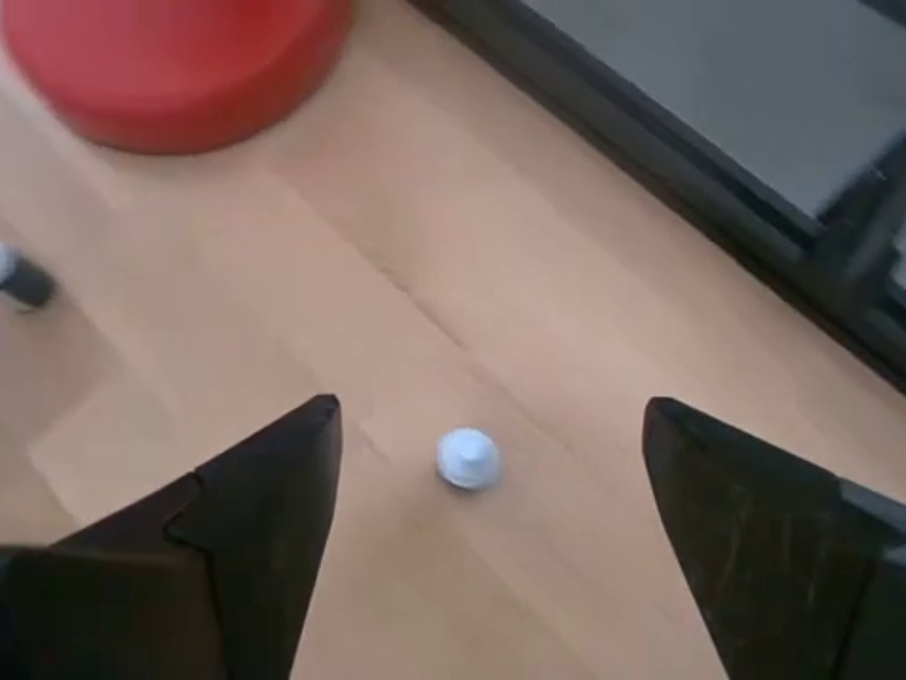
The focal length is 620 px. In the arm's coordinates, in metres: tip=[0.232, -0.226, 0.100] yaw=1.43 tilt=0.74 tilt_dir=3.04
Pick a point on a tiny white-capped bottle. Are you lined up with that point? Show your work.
Tiny white-capped bottle: at (465, 456)
Spot straight below the gripper: (472, 514)
Offset right in the image ≈ -0.002 m
Offset up in the image ≈ 0.016 m
Image right, in the arm's axes = (cos(yaw), sin(yaw)) = (cos(1.43), sin(1.43)) = (0.140, 0.990)
Image up, in the arm's axes = (-sin(yaw), cos(yaw)) = (-0.990, 0.140)
Move = offset right * image right + offset up * image up = -0.002 * (0.140, 0.990) + 0.016 * (-0.990, 0.140) = (-0.016, 0.000) m
New position = tip + move = (0.232, -0.226) + (-0.016, 0.000) = (0.216, -0.226) m
Length of the move = sqrt((-0.016)^2 + 0.000^2) = 0.016 m
Lined up (within 0.02 m)? 0.016 < 0.02, so yes
